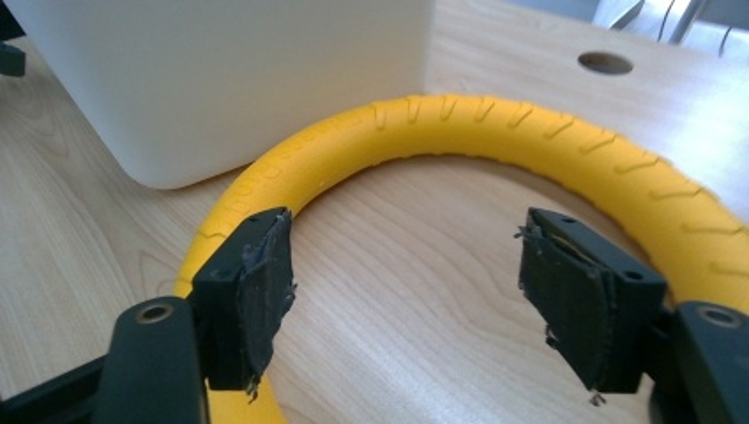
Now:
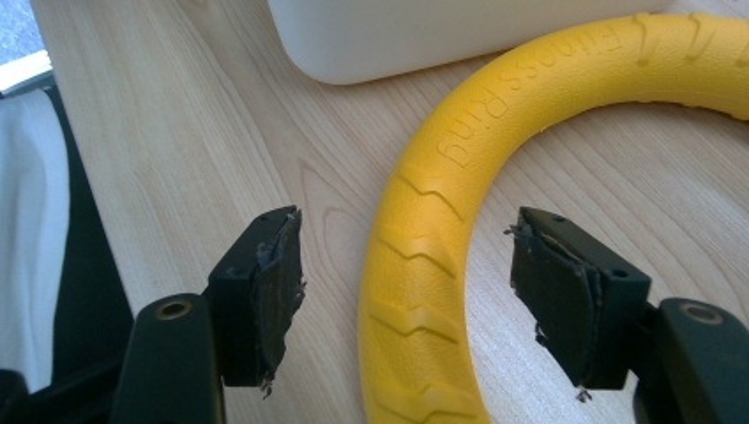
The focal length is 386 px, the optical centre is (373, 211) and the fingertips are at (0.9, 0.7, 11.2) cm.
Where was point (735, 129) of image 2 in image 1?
[474, 164]
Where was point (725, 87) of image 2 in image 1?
[447, 136]
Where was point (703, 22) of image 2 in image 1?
[412, 99]
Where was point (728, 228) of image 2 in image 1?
[485, 232]
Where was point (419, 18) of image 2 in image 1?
[215, 127]
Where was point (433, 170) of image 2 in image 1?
[219, 220]
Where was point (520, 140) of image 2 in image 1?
[301, 193]
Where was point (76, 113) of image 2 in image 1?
out of view
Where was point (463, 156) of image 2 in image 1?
[244, 207]
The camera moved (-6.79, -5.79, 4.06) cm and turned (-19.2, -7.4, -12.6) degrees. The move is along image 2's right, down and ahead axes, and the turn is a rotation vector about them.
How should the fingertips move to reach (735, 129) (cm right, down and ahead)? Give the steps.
Match in image 1: (474, 164)
Lens distortion: small
With the camera's turn undone = (474, 164) rotated by (19.2, 7.4, 12.6) degrees = (567, 51)
Disparity in x = 567 − 735 = -168 px
Pixels from centre = 567 − 373 = 194 px
Depth = (focal length × move right − pixels from centre × move ahead) / disparity = (386 × (-6.79) − 194 × 4.06) / (-168) = (-2620.94 − 787.64) / (-168) = -3408.58 / (-168) = 20.3 cm
Right of the camera ≈ 19.2 cm
Down from the camera ≈ -4.3 cm
From the fingertips = (right, down, depth) − fingertips = (19.2, -4.3, 20.3) − (0.9, 0.7, 11.2) = (18.3, -5.0, 9.1) cm
Is that point where the fingertips would close? no
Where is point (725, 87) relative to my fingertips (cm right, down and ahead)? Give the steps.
Match in image 1: (447, 136)
Lens distortion: small
With the camera's turn undone = (447, 136) rotated by (19.2, 7.4, 12.6) degrees = (547, 10)
Disparity in x = 547 − 725 = -178 px
Pixels from centre = 547 − 373 = 174 px
Depth = (focal length × move right − pixels from centre × move ahead) / disparity = (386 × (-6.79) − 174 × 4.06) / (-178) = (-2620.94 − 706.44) / (-178) = -3327.38 / (-178) = 18.7 cm
Right of the camera ≈ 17.2 cm
Down from the camera ≈ -6.1 cm
From the fingertips = (right, down, depth) − fingertips = (17.2, -6.1, 18.7) − (0.9, 0.7, 11.2) = (16.3, -6.8, 7.5) cm
Is that point where the fingertips would close? no
